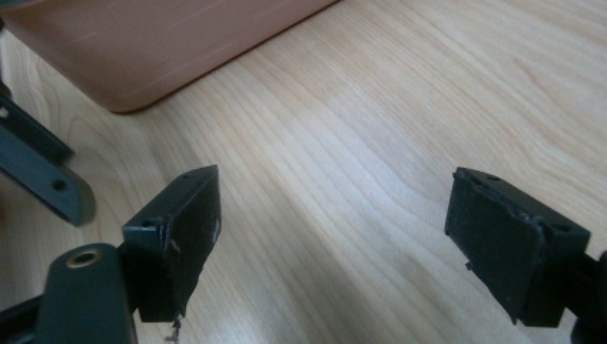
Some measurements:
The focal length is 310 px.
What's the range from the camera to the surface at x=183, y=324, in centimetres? 12.4 cm
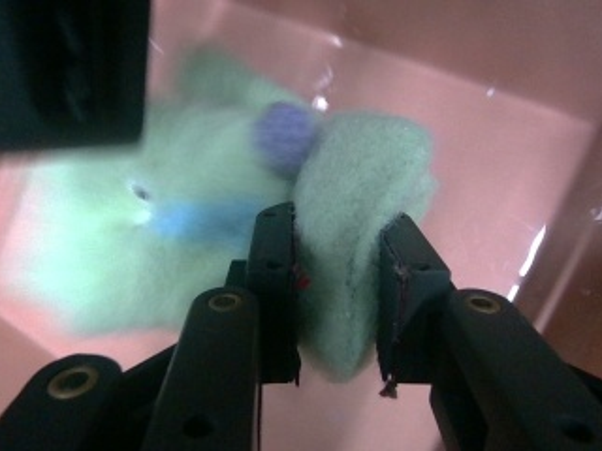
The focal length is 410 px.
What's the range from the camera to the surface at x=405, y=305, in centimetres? 7.4 cm
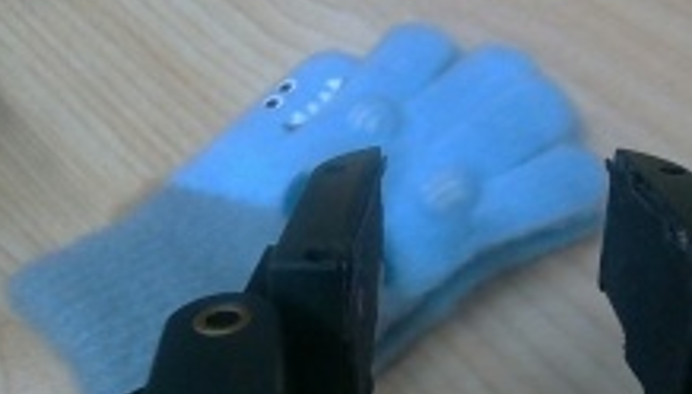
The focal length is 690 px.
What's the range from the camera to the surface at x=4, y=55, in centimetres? 23.2 cm
